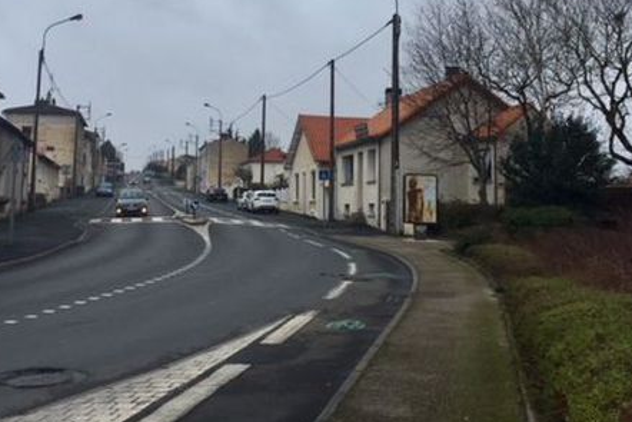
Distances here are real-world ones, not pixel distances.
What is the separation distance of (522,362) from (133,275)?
12.0 meters

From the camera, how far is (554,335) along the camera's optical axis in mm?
8308

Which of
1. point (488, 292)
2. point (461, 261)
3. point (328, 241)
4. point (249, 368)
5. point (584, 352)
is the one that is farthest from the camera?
point (328, 241)

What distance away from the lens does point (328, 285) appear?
695 inches

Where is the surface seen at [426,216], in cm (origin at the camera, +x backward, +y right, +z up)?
(-3356, 440, -22)

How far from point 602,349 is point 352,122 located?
184 ft

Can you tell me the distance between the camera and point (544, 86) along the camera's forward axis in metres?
32.5

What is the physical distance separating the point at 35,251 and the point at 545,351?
18927 millimetres

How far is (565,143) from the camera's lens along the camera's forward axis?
26865 mm

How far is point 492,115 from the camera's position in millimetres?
36663

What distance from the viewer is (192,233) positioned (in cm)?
3337

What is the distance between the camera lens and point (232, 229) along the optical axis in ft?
121

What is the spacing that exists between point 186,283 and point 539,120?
18510 millimetres

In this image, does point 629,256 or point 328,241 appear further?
point 328,241

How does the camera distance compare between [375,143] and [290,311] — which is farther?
[375,143]

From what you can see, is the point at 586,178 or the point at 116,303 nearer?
the point at 116,303

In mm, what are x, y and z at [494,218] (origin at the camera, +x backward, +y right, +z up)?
(-32628, 6854, -272)

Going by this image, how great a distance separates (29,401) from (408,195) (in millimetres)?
27158

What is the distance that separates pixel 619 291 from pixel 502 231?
14667mm

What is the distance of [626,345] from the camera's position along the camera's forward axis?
6.49 m

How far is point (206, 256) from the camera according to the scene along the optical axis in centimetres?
2424

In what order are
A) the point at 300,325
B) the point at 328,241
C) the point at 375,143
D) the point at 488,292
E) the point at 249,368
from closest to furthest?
the point at 249,368
the point at 300,325
the point at 488,292
the point at 328,241
the point at 375,143

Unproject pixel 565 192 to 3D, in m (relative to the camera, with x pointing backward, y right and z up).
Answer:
(-26.79, 7.87, 0.59)
